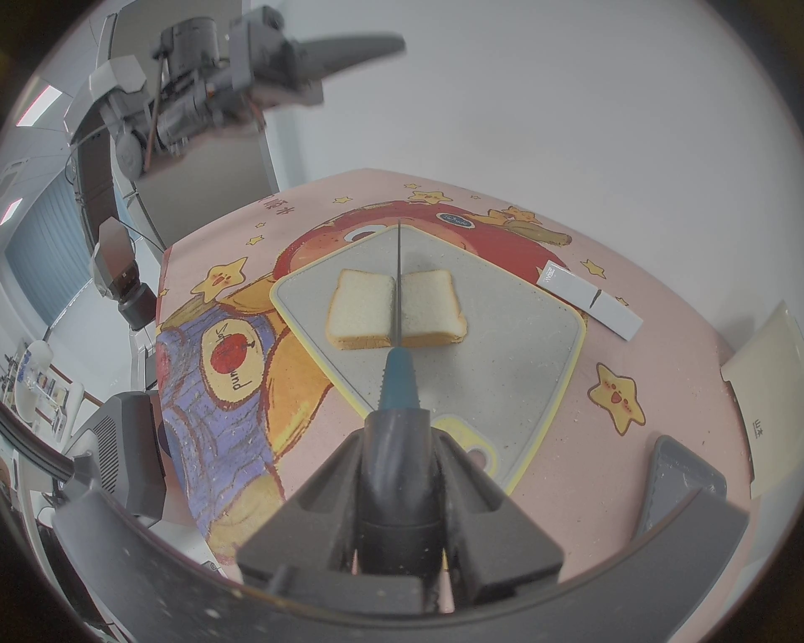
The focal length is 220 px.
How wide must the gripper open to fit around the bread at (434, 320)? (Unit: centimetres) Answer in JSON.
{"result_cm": 4.6}

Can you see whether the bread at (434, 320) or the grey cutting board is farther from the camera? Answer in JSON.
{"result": "bread"}

